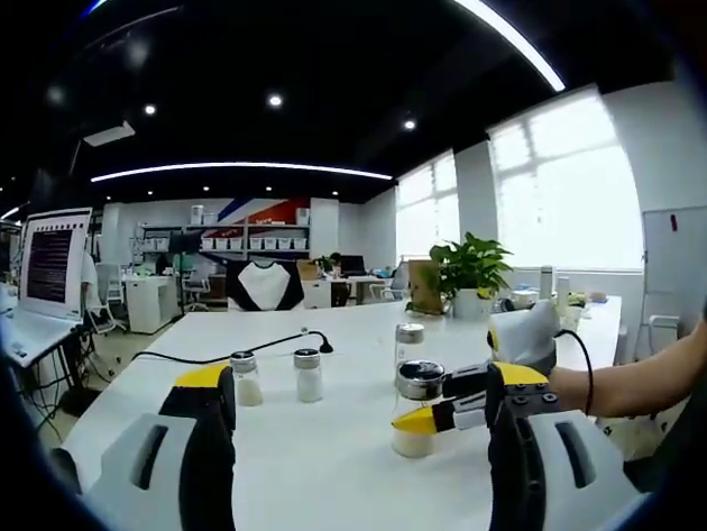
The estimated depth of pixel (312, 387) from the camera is 0.353 m.
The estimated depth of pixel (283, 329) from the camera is 0.788 m.
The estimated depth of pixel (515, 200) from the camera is 2.079 m.
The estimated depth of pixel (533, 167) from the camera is 1.791 m.
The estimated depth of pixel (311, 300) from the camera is 2.846 m.
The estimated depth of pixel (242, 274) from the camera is 1.225 m.
